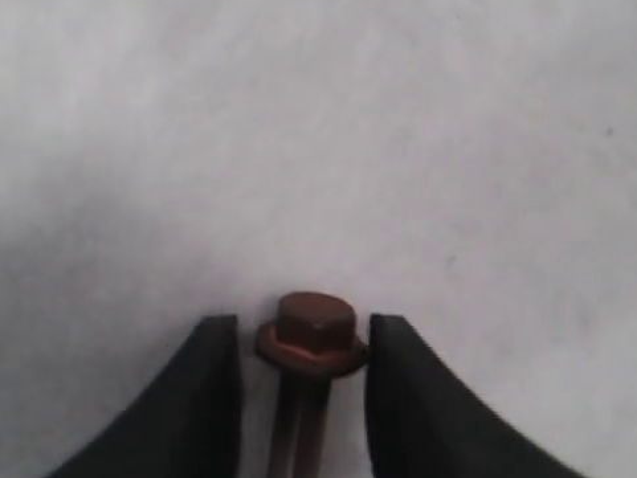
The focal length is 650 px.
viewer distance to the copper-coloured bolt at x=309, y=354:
11.5 centimeters.
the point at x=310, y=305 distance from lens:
11.9 centimeters.
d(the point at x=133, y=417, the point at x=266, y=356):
3.5 centimeters.
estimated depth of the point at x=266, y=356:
11.5 centimeters.
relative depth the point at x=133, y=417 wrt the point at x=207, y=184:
-3.1 centimeters.
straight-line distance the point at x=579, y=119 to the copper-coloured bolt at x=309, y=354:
8.1 centimeters.
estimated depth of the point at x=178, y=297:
11.7 centimeters.
